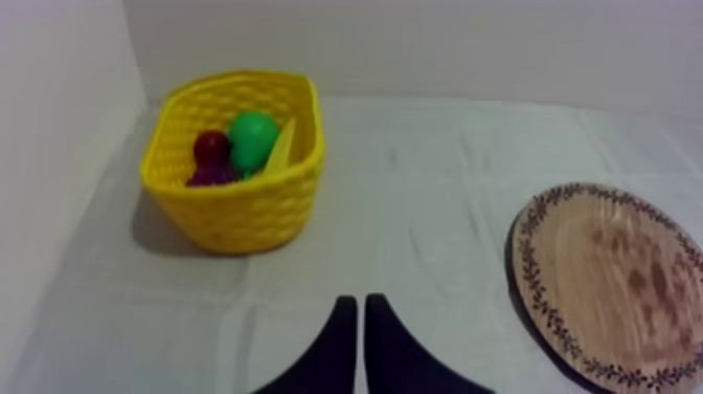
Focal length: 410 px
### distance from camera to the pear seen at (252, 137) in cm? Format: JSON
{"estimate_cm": 45.9}

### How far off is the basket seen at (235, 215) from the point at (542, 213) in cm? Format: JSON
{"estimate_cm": 33.3}

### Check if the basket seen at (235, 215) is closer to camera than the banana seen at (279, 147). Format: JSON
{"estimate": true}

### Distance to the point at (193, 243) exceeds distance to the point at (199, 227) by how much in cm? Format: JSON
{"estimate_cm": 5.8}

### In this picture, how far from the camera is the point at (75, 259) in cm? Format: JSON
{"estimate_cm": 40.0}

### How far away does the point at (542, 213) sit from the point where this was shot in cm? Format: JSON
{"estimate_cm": 43.1}

